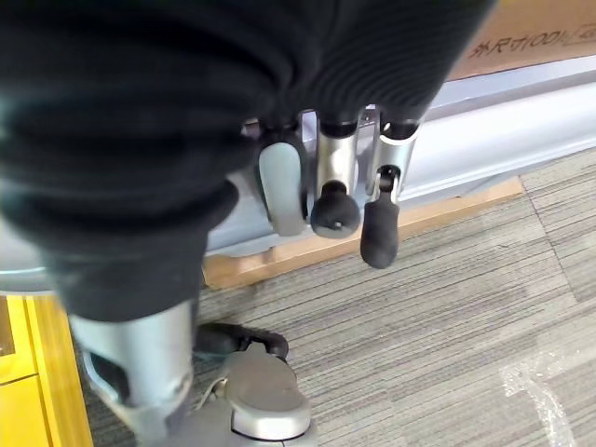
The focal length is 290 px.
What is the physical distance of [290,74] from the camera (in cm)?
6.8

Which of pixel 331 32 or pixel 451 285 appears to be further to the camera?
pixel 451 285

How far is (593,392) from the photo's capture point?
0.69 meters

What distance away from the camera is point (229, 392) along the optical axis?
281mm

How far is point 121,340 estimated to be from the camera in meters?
0.08

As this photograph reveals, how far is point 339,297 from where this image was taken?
68.6 cm

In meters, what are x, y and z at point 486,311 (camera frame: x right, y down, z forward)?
(0.482, 0.176, 0.708)

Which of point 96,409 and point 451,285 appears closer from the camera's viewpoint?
point 96,409

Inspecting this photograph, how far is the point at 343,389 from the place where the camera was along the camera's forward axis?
0.65 metres

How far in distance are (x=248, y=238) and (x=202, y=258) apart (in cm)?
8.1

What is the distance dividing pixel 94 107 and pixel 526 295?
3.057 feet

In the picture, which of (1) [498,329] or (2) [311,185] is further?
(1) [498,329]

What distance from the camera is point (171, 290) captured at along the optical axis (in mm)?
77

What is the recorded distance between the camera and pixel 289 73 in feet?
0.22

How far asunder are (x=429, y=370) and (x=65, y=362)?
2.302 feet

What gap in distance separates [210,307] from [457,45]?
0.65 meters

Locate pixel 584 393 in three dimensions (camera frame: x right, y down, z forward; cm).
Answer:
(71.2, 36.9, 68.7)
